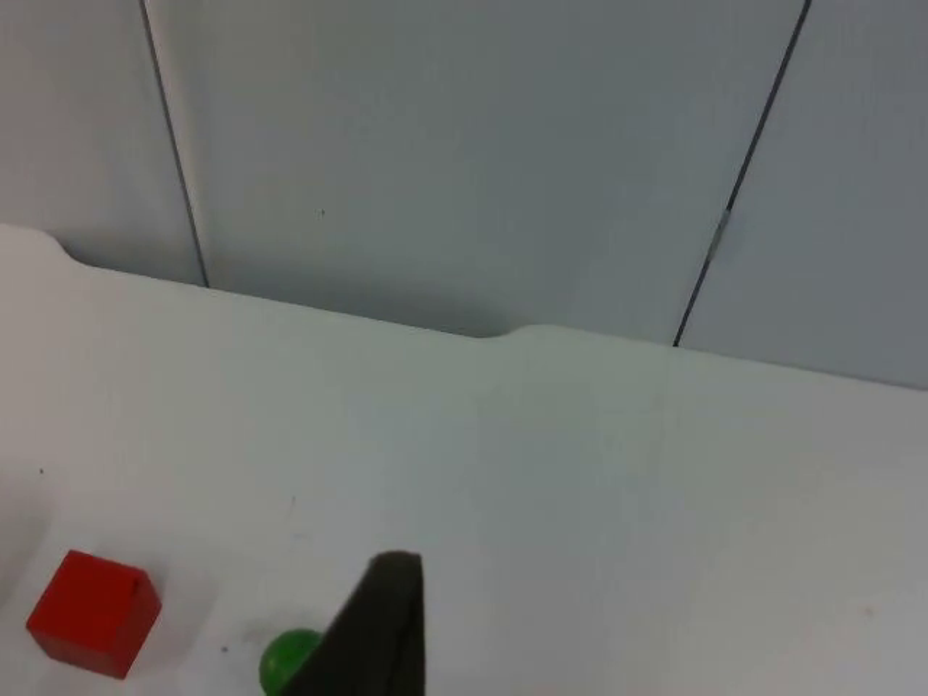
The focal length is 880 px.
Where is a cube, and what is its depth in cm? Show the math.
Location: (92, 612)
Edges: (69, 663), (119, 563)
Size in the image = √((119 - 69)² + (663 - 563)²) = 112 px
Real size ≈ 6.2 cm
Depth = focal length × real size / size in the image = 880 × 6.2 / 112 = 48.7 cm
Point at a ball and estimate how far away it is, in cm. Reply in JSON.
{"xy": [287, 660], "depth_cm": 50.0}
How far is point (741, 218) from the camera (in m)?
0.615
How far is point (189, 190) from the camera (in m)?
0.693
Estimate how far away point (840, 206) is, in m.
0.594
